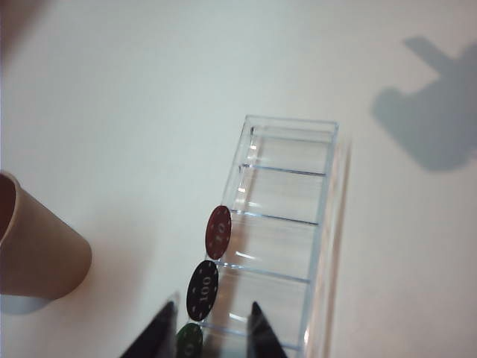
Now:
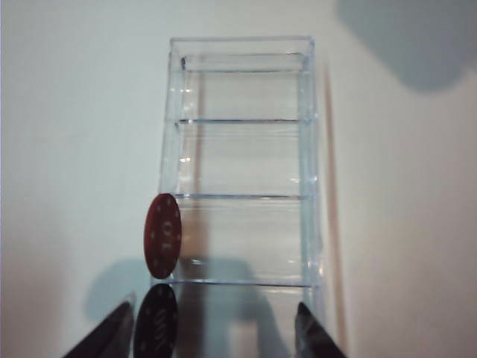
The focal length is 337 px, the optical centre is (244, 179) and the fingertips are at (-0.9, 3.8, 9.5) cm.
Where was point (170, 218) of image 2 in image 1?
[224, 223]
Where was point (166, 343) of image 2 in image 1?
[207, 301]
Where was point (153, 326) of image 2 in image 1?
[202, 283]
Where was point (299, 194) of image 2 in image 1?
[314, 222]
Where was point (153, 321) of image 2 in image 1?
[202, 280]
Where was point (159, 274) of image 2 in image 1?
[211, 253]
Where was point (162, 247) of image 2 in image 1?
[216, 237]
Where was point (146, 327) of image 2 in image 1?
[198, 280]
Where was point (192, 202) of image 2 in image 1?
[241, 217]
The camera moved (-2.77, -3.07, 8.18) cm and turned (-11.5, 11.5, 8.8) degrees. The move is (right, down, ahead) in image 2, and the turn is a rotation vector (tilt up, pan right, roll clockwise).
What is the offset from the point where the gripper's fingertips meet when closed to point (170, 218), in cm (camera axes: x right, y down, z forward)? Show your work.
In image 1: (224, 223)
Lens distortion: small
With the camera's turn undone = (224, 223) rotated by (11.5, -11.5, -8.8) degrees = (157, 163)
Disparity in y = 163 - 218 = -55 px
Pixels from centre = 163 - 179 = -16 px
Depth = (focal length * move down - pixels from centre * move ahead) / disparity = (337 * (-3.07) - (-16) * 8.18) / (-55) = (-1034.59 - (-130.88)) / (-55) = -903.71 / (-55) = 16.4 cm
Right of the camera = (x - centre x) * depth / focal length = (170 - 244) * 16.4 / 337 = -3.6 cm
Down from the camera = (y - centre y) * depth / focal length = (218 - 179) * 16.4 / 337 = 1.9 cm
Offset = (right, down, depth) - fingertips = (-3.6, 1.9, 16.4) - (-0.9, 3.8, 9.5) = (-2.7, -1.9, 6.9) cm
Between the fingers? no
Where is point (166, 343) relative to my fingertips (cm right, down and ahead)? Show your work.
In image 1: (207, 301)
Lens distortion: small
With the camera's turn undone = (207, 301) rotated by (11.5, -11.5, -8.8) degrees = (154, 241)
Disparity in y = 241 - 343 = -102 px
Pixels from centre = 241 - 179 = 62 px
Depth = (focal length * move down - pixels from centre * move ahead) / disparity = (337 * (-3.07) - 62 * 8.18) / (-102) = (-1034.59 - 507.16) / (-102) = -1541.75 / (-102) = 15.1 cm
Right of the camera = (x - centre x) * depth / focal length = (166 - 244) * 15.1 / 337 = -3.5 cm
Down from the camera = (y - centre y) * depth / focal length = (343 - 179) * 15.1 / 337 = 7.3 cm
Offset = (right, down, depth) - fingertips = (-3.5, 7.3, 15.1) - (-0.9, 3.8, 9.5) = (-2.6, 3.5, 5.6) cm
Between the fingers? no
